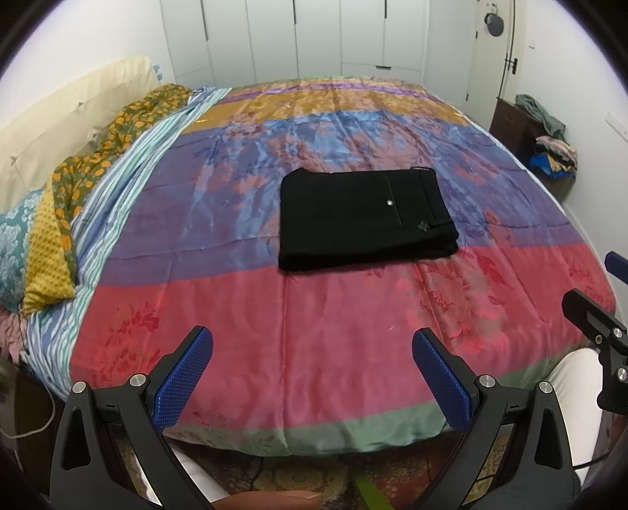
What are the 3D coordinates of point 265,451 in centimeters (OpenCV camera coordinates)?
(-5.7, 24.4, 23.3)

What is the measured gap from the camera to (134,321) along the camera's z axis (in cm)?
32.8

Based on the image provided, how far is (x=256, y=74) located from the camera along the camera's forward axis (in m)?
1.690

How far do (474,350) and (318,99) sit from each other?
1.075m

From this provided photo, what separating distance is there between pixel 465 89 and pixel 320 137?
9.492ft

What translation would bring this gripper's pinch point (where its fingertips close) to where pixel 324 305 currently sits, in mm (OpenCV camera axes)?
(19, 30, 204)

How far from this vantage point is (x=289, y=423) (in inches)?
9.16

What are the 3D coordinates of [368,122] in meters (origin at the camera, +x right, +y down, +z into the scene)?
(0.196, -0.463, 0.711)

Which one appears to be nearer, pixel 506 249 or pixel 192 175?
pixel 506 249

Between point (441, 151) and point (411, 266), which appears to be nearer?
point (411, 266)

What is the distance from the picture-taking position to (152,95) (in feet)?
2.822

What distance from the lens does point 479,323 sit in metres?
0.285

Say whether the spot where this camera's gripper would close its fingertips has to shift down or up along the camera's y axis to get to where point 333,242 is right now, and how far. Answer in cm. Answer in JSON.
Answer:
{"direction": "up", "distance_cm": 6.1}

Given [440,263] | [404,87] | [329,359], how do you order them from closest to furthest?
[329,359] < [440,263] < [404,87]

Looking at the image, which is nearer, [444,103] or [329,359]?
[329,359]

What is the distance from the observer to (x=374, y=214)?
15.60 inches

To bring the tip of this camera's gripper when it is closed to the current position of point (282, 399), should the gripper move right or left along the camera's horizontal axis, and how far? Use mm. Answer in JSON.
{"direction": "left", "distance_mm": 34}

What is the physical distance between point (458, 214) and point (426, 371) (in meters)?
0.460

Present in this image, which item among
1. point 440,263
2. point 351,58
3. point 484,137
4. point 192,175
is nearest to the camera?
point 440,263

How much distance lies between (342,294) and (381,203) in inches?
7.10

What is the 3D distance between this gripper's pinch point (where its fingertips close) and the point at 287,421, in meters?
0.186

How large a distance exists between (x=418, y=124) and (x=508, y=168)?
0.358 m

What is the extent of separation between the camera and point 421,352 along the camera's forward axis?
0.097 metres

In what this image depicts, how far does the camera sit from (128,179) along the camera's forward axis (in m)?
0.570

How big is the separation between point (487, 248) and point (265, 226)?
17.18 inches

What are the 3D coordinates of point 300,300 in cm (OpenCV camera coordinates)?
(-1.5, 5.9, 34.3)

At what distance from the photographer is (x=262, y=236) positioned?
0.435 m
